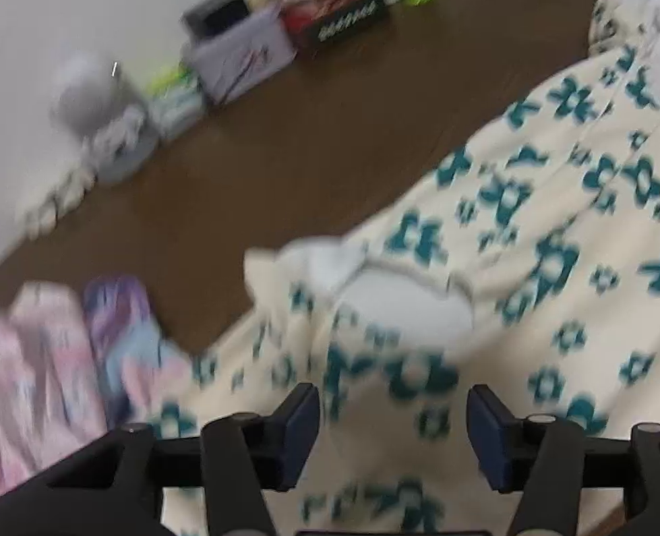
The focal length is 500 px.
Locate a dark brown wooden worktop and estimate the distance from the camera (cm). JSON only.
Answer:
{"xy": [326, 141], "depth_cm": 34.0}

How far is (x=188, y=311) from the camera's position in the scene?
28.3 cm

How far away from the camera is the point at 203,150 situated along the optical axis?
405 mm

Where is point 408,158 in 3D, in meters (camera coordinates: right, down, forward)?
(0.047, -0.066, 0.293)

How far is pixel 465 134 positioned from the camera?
28.9 cm

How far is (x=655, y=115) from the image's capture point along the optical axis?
0.220 meters

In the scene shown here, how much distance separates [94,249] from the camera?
37.8 cm

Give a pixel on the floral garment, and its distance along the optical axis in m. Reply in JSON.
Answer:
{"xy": [596, 221], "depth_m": 0.196}

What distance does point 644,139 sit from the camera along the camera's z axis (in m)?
0.212

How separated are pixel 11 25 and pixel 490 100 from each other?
16.66 inches

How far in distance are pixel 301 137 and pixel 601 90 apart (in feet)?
0.690

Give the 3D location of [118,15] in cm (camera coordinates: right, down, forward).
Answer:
(-21.0, -23.7, 39.9)

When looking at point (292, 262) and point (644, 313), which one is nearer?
point (644, 313)

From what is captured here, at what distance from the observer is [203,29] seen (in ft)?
1.360

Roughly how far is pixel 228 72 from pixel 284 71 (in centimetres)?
5.3

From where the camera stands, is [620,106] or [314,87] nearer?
[620,106]

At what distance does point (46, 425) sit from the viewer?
8.03 inches

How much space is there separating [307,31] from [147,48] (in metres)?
0.160
